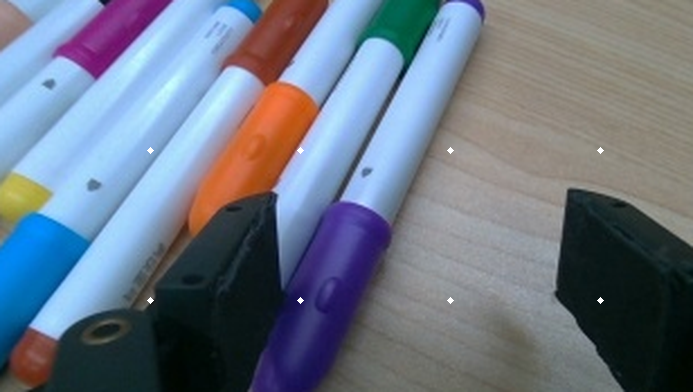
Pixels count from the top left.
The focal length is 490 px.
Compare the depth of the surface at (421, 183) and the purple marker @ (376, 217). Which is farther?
the surface at (421, 183)

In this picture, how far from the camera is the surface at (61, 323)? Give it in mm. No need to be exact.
about 105 millimeters

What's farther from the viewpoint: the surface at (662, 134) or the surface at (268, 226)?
the surface at (662, 134)

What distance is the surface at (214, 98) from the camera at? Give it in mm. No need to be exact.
about 134 millimeters

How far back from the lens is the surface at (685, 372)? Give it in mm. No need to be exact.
about 65 millimeters

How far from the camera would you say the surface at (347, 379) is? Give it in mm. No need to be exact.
about 112 millimeters

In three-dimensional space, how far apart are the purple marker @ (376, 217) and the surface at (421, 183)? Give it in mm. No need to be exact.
about 29 millimeters

